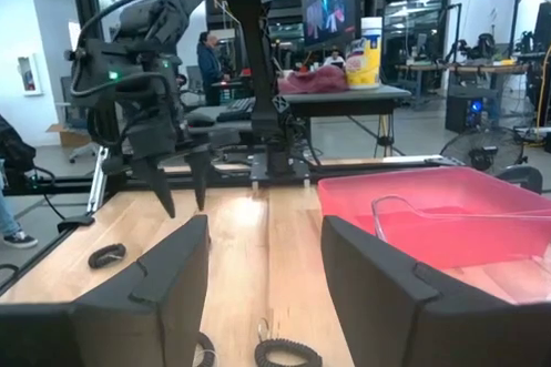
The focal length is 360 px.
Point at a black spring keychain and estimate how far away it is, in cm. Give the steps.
Pixel: (112, 254)
Opposite edges: (88, 263), (125, 249)
Size in the image = √((125 − 88)² + (263 − 249)²) = 40 px
Actual size ≈ 5.3 cm
Depth = focal length × actual size ÷ size in the image = 360 × 5.3 ÷ 40 = 47.7 cm
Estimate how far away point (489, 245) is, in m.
0.424
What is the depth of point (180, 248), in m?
0.080
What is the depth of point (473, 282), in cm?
40.4
